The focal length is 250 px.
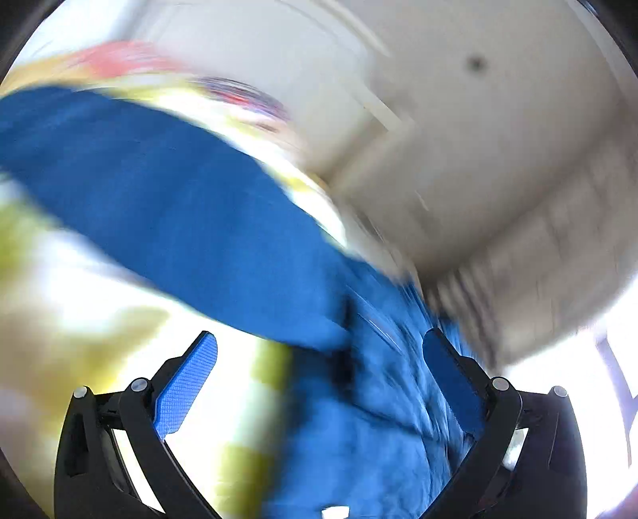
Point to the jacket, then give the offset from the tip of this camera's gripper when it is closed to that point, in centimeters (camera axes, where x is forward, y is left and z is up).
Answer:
(199,224), offset (2.2, 8.2, 6.3)

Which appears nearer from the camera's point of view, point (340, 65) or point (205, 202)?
point (205, 202)

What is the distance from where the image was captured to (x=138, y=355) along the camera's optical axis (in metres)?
0.093

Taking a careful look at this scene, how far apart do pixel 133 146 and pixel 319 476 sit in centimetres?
27.5

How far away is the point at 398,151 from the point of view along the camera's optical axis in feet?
3.098

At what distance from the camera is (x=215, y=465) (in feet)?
0.344

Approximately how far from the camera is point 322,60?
753 millimetres

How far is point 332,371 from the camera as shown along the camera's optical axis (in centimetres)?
20.6

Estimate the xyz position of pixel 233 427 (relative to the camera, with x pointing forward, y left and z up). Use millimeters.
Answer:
(131, 59, -108)

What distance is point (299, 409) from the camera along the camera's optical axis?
0.544ft

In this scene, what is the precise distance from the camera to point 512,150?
0.810 meters

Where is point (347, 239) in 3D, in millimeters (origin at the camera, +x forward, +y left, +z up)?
(836, -91, 88)

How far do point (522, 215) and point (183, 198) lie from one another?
1424 millimetres

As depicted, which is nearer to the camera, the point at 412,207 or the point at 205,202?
the point at 205,202

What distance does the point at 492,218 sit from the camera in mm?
1011

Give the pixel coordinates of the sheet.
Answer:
[80,319]

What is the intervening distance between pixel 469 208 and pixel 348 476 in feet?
3.958

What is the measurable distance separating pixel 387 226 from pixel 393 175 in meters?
0.247

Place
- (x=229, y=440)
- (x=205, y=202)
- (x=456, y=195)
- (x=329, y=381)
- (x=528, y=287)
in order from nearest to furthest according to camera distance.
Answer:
(x=229, y=440), (x=205, y=202), (x=329, y=381), (x=528, y=287), (x=456, y=195)
